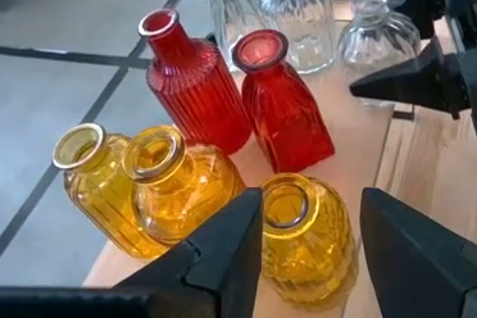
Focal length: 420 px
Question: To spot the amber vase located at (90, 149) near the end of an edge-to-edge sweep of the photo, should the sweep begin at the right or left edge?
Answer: right

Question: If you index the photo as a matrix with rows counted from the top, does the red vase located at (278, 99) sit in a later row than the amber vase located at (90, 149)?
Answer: no

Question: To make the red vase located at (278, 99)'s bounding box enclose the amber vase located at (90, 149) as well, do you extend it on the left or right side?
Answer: left

